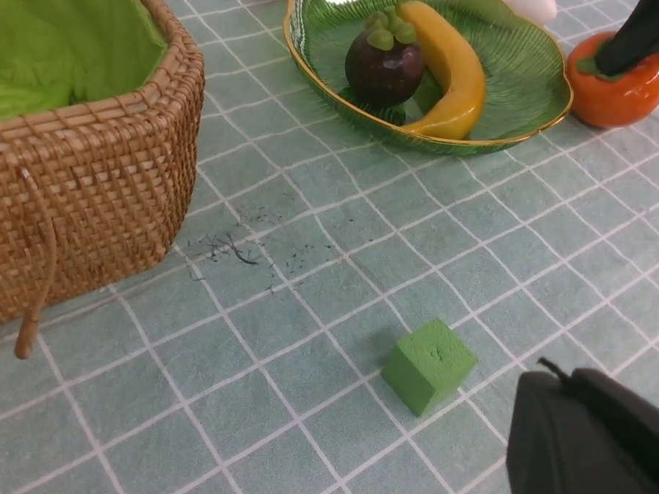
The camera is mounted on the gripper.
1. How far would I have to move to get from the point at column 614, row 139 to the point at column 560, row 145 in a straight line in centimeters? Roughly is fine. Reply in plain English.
Roughly 7 centimeters in a straight line.
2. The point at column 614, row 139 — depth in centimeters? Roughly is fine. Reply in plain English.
About 65 centimeters from the camera.
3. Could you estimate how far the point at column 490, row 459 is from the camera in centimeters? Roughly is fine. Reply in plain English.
About 39 centimeters from the camera.
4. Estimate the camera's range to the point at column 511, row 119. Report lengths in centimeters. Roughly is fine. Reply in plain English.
58 centimeters, roughly.
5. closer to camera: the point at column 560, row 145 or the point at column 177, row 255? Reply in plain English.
The point at column 177, row 255 is nearer.
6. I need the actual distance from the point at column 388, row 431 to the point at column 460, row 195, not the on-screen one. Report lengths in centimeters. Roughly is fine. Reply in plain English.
23 centimeters
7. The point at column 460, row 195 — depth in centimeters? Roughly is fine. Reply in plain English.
Somewhere near 54 centimeters.
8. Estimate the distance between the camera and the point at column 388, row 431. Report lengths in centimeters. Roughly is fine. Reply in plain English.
I'd estimate 39 centimeters.
